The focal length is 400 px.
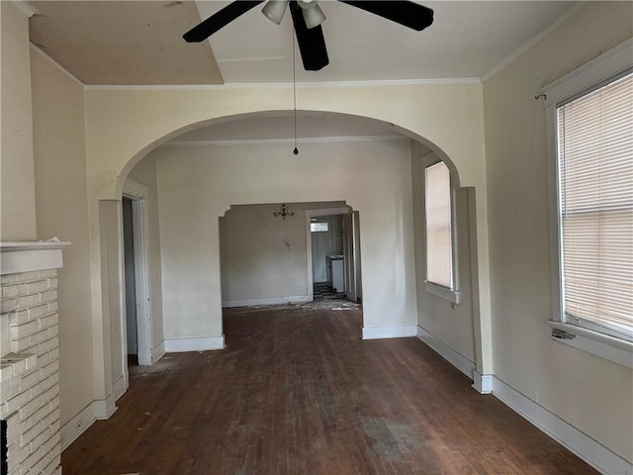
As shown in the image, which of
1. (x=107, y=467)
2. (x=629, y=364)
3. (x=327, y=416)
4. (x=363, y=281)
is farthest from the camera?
(x=363, y=281)

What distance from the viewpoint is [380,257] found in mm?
5316

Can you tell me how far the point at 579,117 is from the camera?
234 cm

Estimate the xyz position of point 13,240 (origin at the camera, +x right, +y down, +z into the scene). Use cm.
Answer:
(-151, 2, 198)

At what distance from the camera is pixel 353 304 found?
320 inches

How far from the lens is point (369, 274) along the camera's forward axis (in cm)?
529

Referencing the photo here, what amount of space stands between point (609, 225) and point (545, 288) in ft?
2.25

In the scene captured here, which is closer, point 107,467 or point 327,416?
point 107,467

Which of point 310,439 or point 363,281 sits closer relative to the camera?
point 310,439

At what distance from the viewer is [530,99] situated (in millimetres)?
2770

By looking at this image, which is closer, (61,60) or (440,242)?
(61,60)

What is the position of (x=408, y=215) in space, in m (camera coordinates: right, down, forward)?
(1.25, -0.30, 5.36)

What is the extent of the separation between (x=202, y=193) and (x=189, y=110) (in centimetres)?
191

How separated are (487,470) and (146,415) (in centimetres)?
256

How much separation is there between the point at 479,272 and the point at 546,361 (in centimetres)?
91

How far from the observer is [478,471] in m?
2.32

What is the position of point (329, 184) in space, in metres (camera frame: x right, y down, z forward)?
(0.17, -0.69, 5.18)

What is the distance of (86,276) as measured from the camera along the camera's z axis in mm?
3123

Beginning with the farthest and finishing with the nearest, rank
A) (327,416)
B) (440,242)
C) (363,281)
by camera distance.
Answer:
(363,281)
(440,242)
(327,416)

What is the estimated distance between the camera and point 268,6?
5.72 ft

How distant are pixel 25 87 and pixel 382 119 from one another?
248 cm

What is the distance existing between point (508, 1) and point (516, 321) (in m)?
2.17

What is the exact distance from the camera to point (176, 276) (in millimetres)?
5125
